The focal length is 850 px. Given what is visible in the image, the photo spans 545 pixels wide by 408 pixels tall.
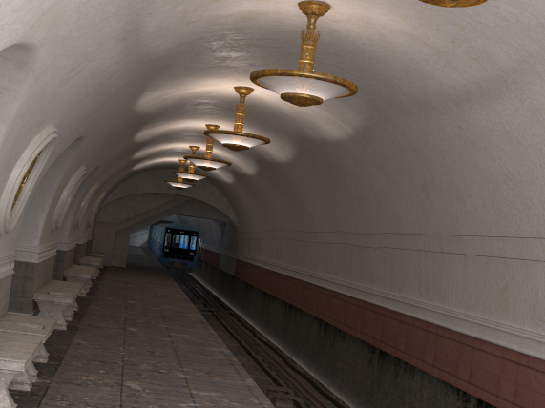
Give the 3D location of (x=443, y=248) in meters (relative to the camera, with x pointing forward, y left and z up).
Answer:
(11.35, -2.27, -0.59)

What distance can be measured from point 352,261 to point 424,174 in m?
5.10

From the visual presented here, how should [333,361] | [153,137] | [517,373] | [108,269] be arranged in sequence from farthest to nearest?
[108,269]
[153,137]
[333,361]
[517,373]

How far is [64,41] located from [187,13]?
182 centimetres

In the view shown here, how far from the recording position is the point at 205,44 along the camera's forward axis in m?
9.42

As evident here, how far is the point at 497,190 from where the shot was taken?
9263 millimetres

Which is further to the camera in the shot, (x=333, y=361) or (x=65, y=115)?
(x=333, y=361)

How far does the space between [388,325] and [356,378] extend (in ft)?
6.86

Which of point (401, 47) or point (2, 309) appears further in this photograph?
point (2, 309)

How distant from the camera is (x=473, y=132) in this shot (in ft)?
29.6

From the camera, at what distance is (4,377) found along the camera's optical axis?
7.00 metres

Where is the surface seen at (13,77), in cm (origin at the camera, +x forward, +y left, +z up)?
(621, 191, 94)

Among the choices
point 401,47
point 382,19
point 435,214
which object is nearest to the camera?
point 382,19

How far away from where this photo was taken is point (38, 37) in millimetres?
5515

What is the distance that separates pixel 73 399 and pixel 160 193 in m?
24.5

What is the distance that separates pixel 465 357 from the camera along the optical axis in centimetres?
1047

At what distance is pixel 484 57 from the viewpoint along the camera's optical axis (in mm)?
7558

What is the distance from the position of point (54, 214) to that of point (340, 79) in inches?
308

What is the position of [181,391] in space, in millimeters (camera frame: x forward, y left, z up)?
(9305, 1004, -2076)

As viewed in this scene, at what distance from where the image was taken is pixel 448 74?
27.6ft

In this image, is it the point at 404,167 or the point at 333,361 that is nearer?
the point at 404,167

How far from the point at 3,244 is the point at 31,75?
130 inches

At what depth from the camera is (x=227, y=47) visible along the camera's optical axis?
9.79 m
